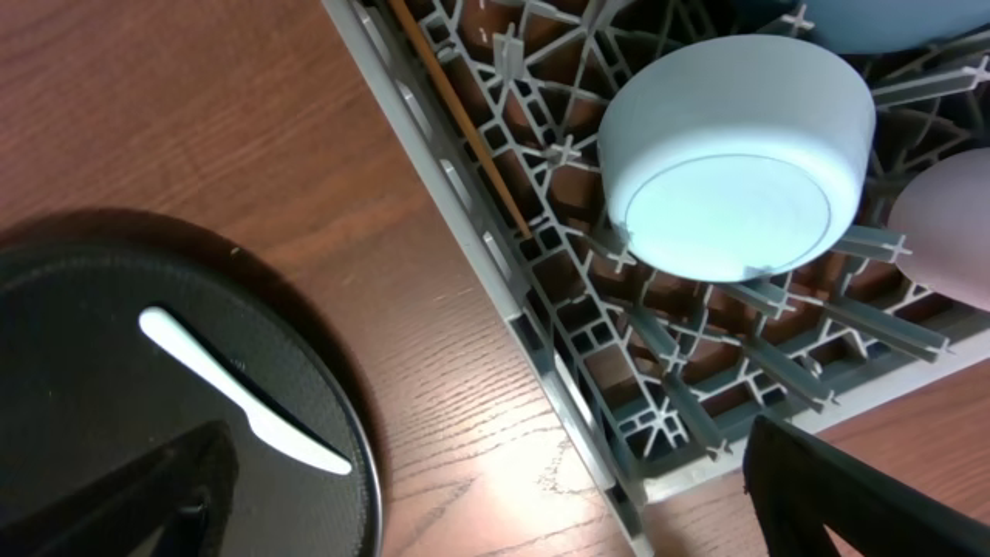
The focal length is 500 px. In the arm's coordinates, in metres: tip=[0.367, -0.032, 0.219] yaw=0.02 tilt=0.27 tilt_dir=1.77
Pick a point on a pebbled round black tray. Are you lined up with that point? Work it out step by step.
Pebbled round black tray: pixel (101, 399)
Going straight down, the gripper lands at: (505, 308)
Gap right in the image ≈ -0.288 m
Gap up in the image ≈ -0.095 m
Image right, in the arm's axes = (cos(yaw), sin(yaw)) = (cos(0.02), sin(0.02)) = (1.000, 0.020)
Image up, in the arm's axes = (-sin(yaw), cos(yaw)) = (-0.020, 1.000)
Move = gap right · image right + gap up · image up = -0.288 · (1.000, 0.020) + (-0.095) · (-0.020, 1.000) = (-0.286, -0.101) m
Goal = tip + move = (0.367, -0.032) + (-0.286, -0.101) = (0.081, -0.133) m
Distance to move = √((-0.286)² + (-0.101)²) = 0.303 m
Lined up (within 0.02 m)? 0.303 ≥ 0.02, so no
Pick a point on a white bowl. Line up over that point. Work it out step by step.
White bowl: pixel (737, 129)
Going straight down, the gripper lands at: (505, 308)
Gap right in the image ≈ 0.085 m
Gap up in the image ≈ 0.073 m
Image right, in the arm's axes = (cos(yaw), sin(yaw)) = (cos(0.02), sin(0.02)) = (1.000, 0.020)
Image up, in the arm's axes = (-sin(yaw), cos(yaw)) = (-0.020, 1.000)
Move = gap right · image right + gap up · image up = 0.085 · (1.000, 0.020) + 0.073 · (-0.020, 1.000) = (0.084, 0.075) m
Goal = tip + move = (0.367, -0.032) + (0.084, 0.075) = (0.451, 0.043) m
Distance to move = √(0.084² + 0.075²) = 0.113 m
Lined up before moving (within 0.02 m)? 0.113 ≥ 0.02, so no
